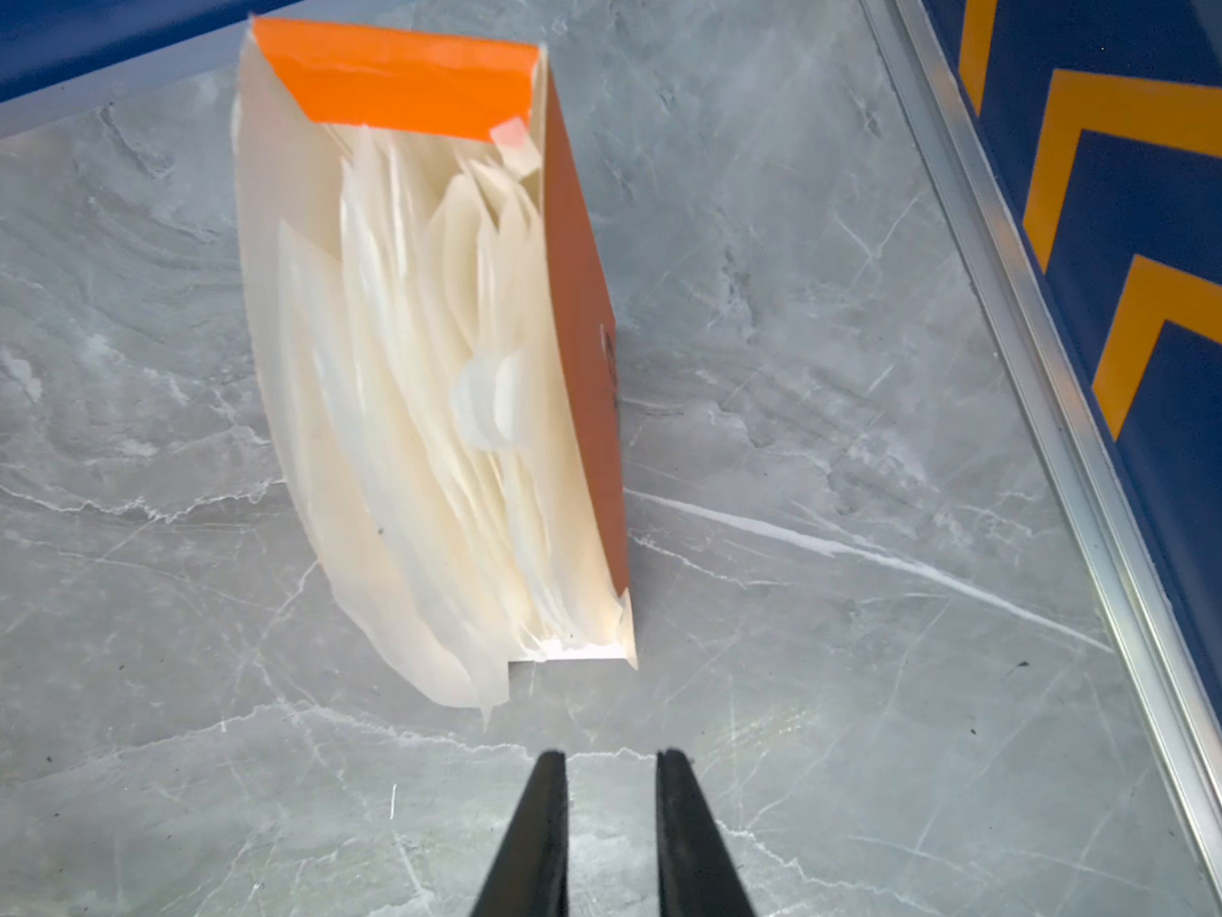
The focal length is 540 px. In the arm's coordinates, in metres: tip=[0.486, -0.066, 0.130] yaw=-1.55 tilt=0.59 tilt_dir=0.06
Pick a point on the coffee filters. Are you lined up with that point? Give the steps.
Coffee filters: at (419, 403)
Where the gripper would land: (623, 648)
Error right in the image: about -0.040 m
Error up in the image: about 0.064 m
Image right, in the arm's axes = (cos(yaw), sin(yaw)) = (cos(-1.55), sin(-1.55)) = (0.021, -1.000)
Image up, in the arm's axes = (-sin(yaw), cos(yaw)) = (1.000, 0.021)
Move = error right * image right + error up * image up = -0.040 * (0.021, -1.000) + 0.064 * (1.000, 0.021) = (0.063, 0.041) m
Target = tip + move = (0.486, -0.066) + (0.063, 0.041) = (0.549, -0.025) m
Length of the move = sqrt(0.063^2 + 0.041^2) = 0.075 m
Lined up (within 0.02 m)? 0.075 >= 0.02, so no
